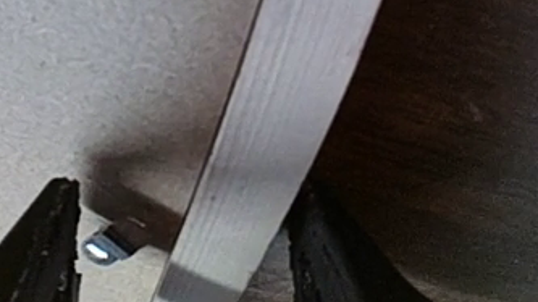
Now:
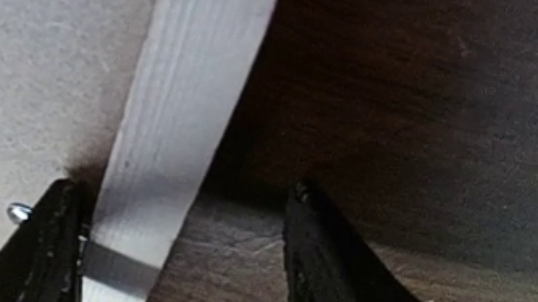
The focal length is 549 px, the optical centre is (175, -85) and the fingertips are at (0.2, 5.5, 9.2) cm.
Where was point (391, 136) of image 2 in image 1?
[406, 191]
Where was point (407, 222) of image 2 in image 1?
[421, 270]
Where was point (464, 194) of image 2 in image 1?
[476, 247]
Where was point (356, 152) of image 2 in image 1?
[372, 204]
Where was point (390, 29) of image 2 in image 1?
[406, 94]
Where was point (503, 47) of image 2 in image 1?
[514, 113]
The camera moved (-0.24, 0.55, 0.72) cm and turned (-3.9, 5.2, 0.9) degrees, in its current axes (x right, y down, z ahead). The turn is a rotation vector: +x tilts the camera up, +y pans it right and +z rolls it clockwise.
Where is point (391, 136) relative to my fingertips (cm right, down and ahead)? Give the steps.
Match in image 1: (406, 191)
Lens distortion: too large to triangulate
Estimated depth ≈ 8.3 cm
Right of the camera ≈ 3.7 cm
Down from the camera ≈ 3.7 cm
Offset = (right, down, depth) - fingertips = (3.7, 3.7, 8.3) - (0.2, 5.5, 9.2) = (3.5, -1.8, -0.9) cm
If I closed now, would that point be between the fingertips? no
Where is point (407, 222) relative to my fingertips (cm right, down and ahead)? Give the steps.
Match in image 1: (421, 270)
Lens distortion: too large to triangulate
Estimated depth ≈ 8.6 cm
Right of the camera ≈ 4.4 cm
Down from the camera ≈ 5.8 cm
Offset = (right, down, depth) - fingertips = (4.4, 5.8, 8.6) - (0.2, 5.5, 9.2) = (4.2, 0.3, -0.6) cm
If I closed now, would that point be between the fingertips? maybe
